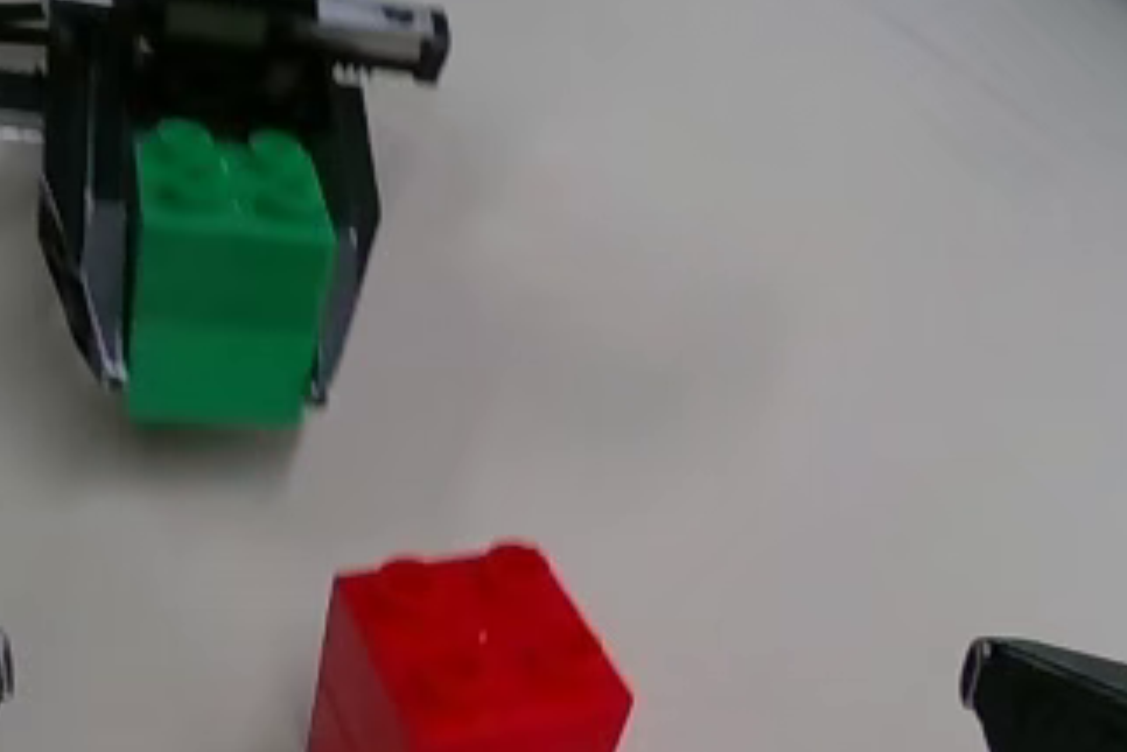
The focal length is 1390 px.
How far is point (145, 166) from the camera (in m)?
0.220
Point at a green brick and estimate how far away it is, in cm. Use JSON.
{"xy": [232, 225], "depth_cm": 21.4}
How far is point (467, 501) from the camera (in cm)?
26.1
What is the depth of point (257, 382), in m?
0.233
